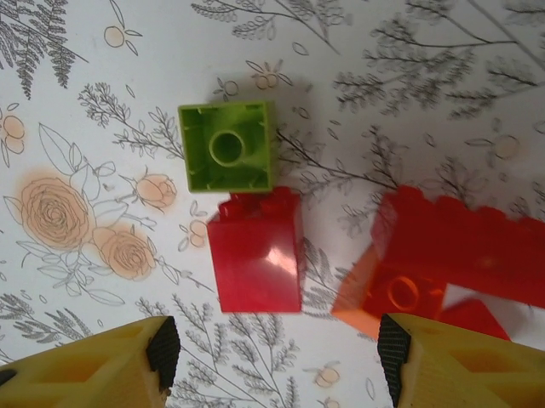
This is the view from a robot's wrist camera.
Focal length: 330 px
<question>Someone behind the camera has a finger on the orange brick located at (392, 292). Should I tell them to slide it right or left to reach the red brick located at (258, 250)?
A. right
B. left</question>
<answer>B.</answer>
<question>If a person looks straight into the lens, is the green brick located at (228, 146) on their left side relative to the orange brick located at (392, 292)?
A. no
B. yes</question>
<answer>A.</answer>
